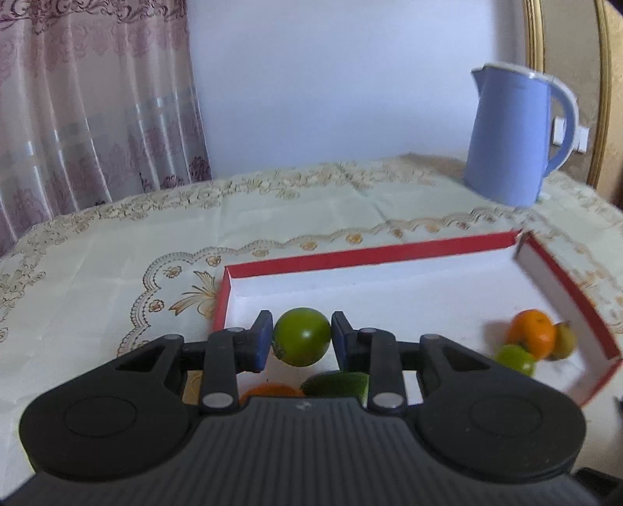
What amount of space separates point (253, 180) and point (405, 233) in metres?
0.270

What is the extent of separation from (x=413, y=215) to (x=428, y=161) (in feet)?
0.791

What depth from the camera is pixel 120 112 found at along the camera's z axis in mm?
687

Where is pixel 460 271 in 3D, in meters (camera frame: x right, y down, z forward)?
(0.150, 0.024, 0.251)

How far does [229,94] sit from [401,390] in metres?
1.126

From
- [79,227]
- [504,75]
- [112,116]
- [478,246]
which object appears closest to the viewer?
[478,246]

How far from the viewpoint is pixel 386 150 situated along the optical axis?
0.975 meters

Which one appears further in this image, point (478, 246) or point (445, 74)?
point (445, 74)

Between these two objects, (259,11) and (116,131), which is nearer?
(116,131)

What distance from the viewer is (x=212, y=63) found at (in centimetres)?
89.6

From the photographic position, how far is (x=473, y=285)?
237 millimetres

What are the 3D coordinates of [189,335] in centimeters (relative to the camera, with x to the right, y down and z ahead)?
(-9.3, 7.1, 21.3)

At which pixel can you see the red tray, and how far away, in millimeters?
(370, 255), 243 millimeters

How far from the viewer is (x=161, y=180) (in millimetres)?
975

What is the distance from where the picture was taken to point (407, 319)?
21.3cm

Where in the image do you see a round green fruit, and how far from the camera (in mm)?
(302,341), 140 mm

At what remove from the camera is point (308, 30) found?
77.5 centimetres

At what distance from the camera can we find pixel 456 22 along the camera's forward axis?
2.068 ft

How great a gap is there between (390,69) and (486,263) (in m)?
0.820
